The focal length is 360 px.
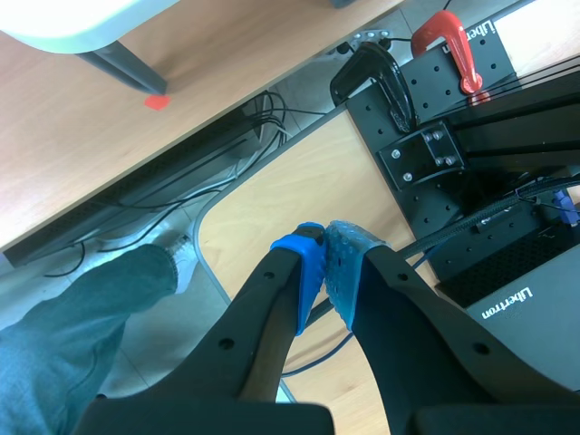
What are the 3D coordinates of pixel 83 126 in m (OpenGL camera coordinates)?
(-0.253, 0.119, -0.427)

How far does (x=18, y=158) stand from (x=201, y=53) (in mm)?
258

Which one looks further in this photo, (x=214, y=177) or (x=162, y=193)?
(x=214, y=177)

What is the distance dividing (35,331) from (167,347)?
60.3cm

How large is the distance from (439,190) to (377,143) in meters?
0.09

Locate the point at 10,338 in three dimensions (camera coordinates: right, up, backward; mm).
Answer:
(-564, -227, -703)

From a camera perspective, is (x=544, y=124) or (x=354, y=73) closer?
(x=544, y=124)

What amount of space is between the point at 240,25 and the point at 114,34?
231 mm

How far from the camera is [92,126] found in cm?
42.8

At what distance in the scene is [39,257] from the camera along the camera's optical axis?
0.65 meters

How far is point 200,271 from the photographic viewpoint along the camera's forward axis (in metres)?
1.24

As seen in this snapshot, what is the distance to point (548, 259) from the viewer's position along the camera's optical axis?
1.240ft

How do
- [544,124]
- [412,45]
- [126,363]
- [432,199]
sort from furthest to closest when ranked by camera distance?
1. [126,363]
2. [412,45]
3. [432,199]
4. [544,124]

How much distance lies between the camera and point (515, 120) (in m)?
0.26

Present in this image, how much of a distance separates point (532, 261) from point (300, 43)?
1.187ft

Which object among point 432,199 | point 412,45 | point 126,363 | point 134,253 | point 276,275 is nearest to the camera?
point 276,275

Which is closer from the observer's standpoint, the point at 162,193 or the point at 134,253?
the point at 162,193

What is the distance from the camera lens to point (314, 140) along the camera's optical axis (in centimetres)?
42.2

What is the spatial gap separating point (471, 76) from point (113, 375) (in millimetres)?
1434

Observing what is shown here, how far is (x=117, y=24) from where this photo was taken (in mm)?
210

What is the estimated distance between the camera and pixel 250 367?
0.06 metres

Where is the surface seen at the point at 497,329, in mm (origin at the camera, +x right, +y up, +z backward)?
(221, -113, -382)

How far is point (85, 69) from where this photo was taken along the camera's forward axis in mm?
417
